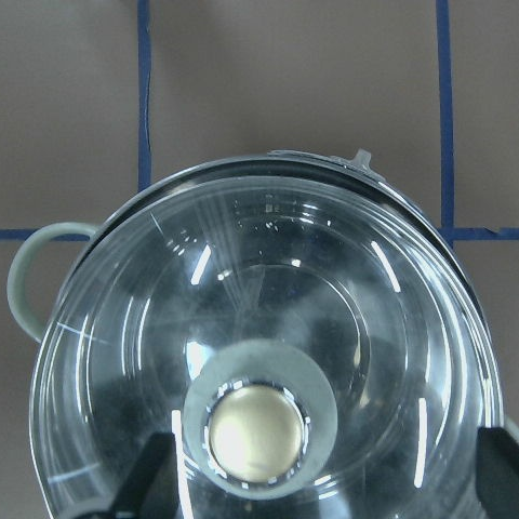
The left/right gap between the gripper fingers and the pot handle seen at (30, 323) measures 0.154 meters left.
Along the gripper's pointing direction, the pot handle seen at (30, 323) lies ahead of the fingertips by 0.119 meters.
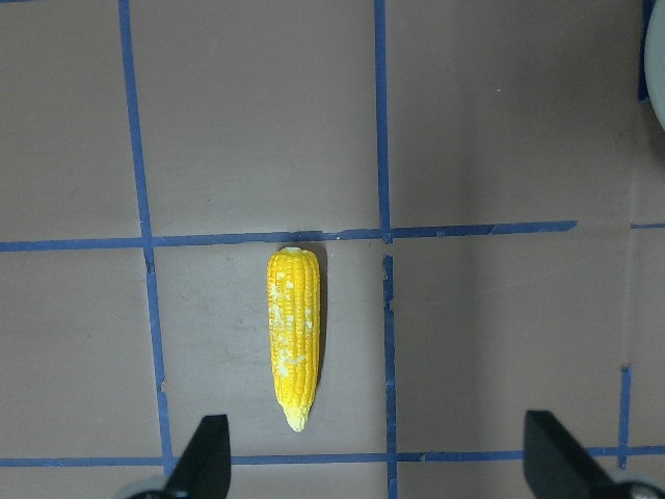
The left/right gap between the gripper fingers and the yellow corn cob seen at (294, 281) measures 0.051 meters left.
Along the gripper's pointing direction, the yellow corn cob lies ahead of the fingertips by 0.275 meters.
